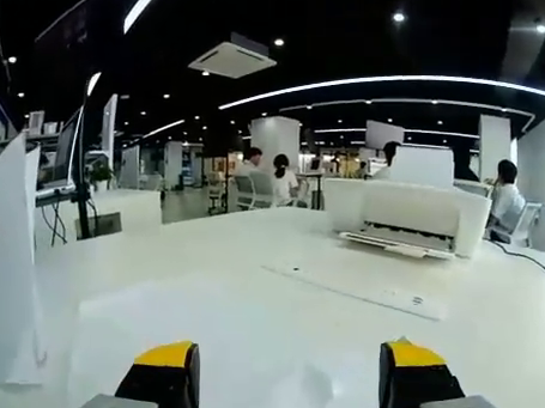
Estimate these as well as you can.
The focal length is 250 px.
camera-to-white printer at (407, 219) distance (centimeters): 54.1
more remote of the surface at (284, 86) and the surface at (361, 384): surface at (284, 86)
estimated depth of the surface at (438, 171) (centimeters): 67.8
closer to camera (the surface at (398, 139) vs the surface at (168, 226)): surface at (168, 226)
d(the white printer at (407, 219), the surface at (284, 86)) (centimeters): 447.9
